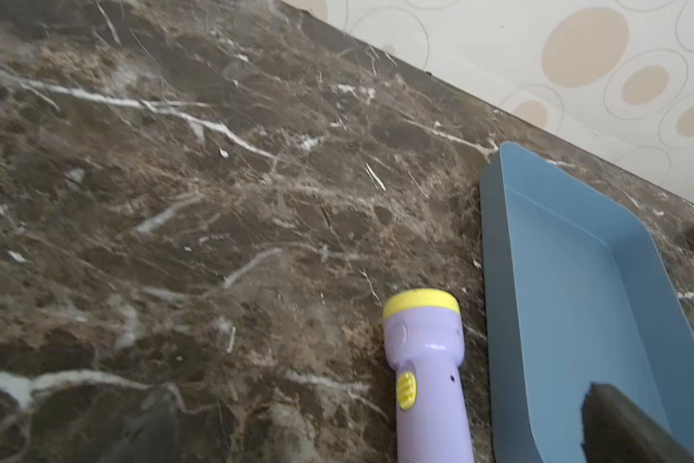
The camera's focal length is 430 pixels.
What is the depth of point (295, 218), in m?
0.283
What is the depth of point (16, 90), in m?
0.244
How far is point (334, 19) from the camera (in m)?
0.506
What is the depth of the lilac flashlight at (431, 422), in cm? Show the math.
Real size ≈ 3.5 cm
Edges: (396, 426), (468, 418)
Apparent size = sqrt((468 - 396)^2 + (426 - 418)^2) = 72 px
Distance from the camera = focal length * real size / apparent size = 430 * 3.5 / 72 = 20.9 cm
